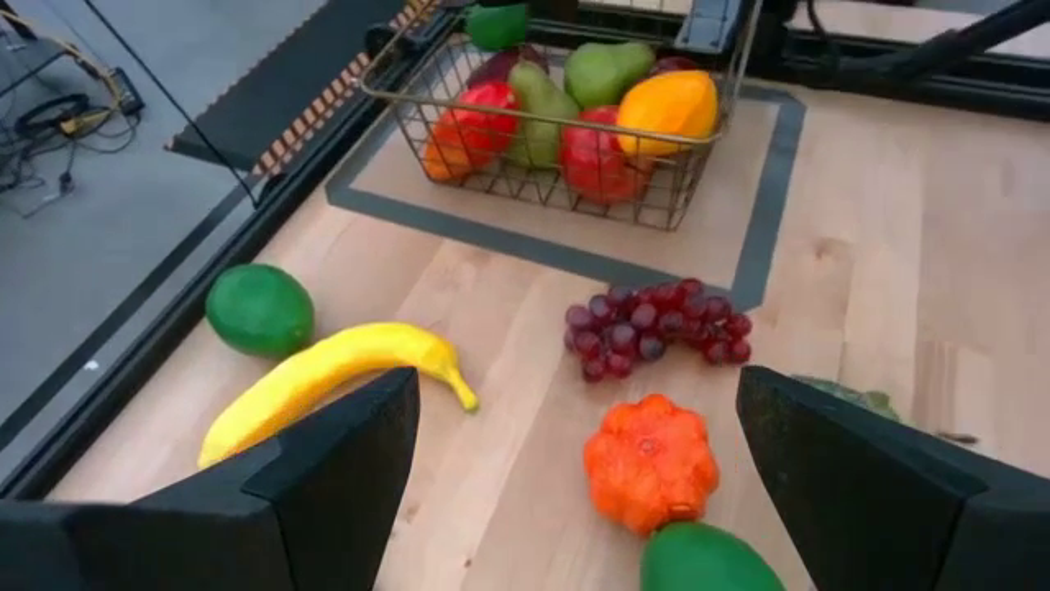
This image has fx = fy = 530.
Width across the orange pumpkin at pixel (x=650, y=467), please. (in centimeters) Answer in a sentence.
The real-world width of the orange pumpkin at pixel (x=650, y=467) is close to 6.9 cm.
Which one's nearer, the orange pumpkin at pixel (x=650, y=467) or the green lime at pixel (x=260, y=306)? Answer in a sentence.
From the camera's viewpoint, the closer of the orange pumpkin at pixel (x=650, y=467) and the green lime at pixel (x=260, y=306) is the orange pumpkin.
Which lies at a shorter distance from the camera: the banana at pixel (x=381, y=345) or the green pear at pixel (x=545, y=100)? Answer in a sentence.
The banana at pixel (x=381, y=345) and the green pear at pixel (x=545, y=100) differ in depth, and the closer of them is the banana.
